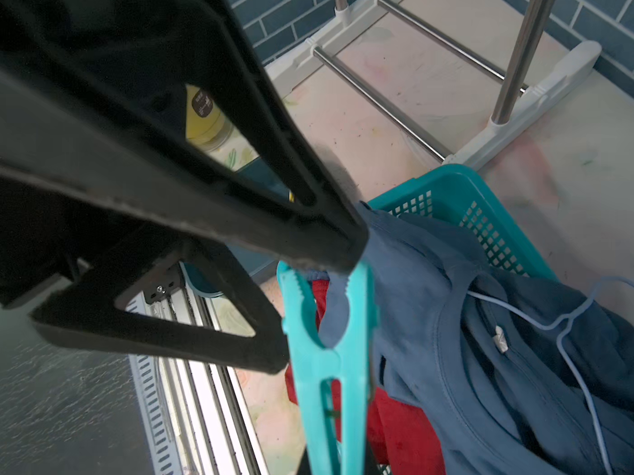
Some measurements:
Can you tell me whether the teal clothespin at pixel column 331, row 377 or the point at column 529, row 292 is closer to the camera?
the teal clothespin at pixel column 331, row 377

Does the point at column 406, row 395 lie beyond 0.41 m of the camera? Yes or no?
no

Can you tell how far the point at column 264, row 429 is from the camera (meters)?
about 0.405 m

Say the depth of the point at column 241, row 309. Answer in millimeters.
about 108 mm

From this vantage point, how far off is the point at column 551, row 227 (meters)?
about 0.409 m

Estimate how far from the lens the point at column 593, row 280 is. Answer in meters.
about 0.372 m

